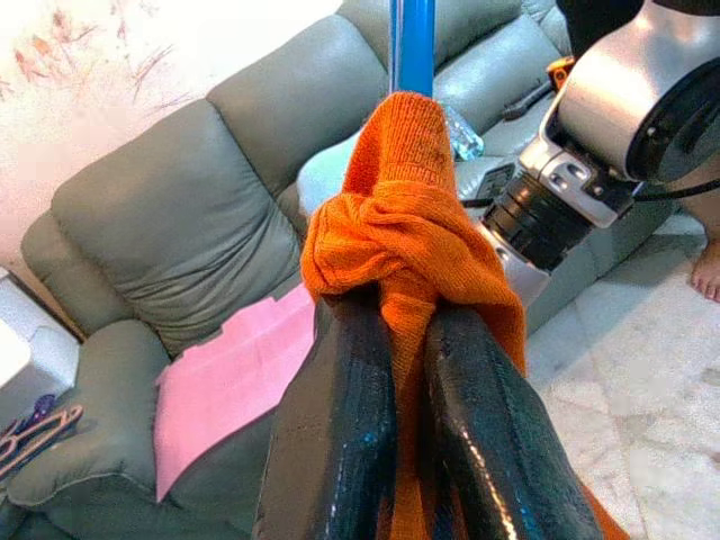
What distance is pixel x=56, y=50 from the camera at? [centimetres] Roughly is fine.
~118 centimetres.
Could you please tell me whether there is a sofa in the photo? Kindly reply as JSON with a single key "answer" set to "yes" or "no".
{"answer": "yes"}
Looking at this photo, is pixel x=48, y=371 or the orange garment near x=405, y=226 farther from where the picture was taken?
Pixel x=48, y=371.
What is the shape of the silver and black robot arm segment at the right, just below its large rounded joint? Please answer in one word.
Cylindrical
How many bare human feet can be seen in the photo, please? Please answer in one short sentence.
There is one bare foot in view.
